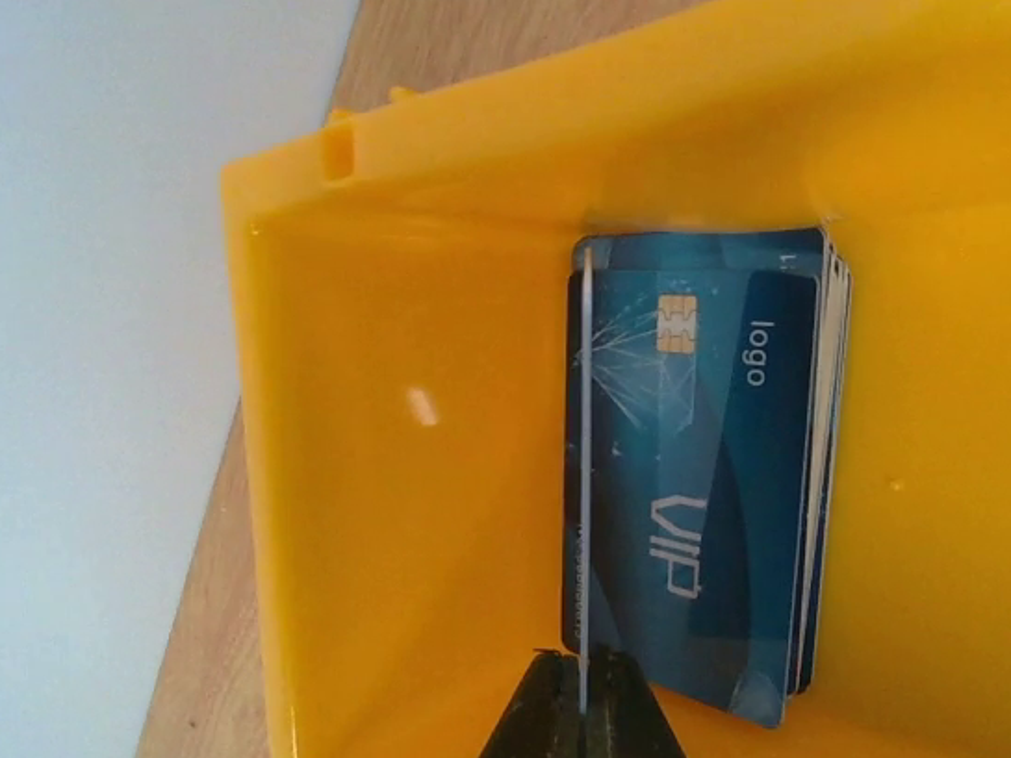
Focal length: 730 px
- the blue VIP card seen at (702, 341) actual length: 90mm
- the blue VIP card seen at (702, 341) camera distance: 134mm
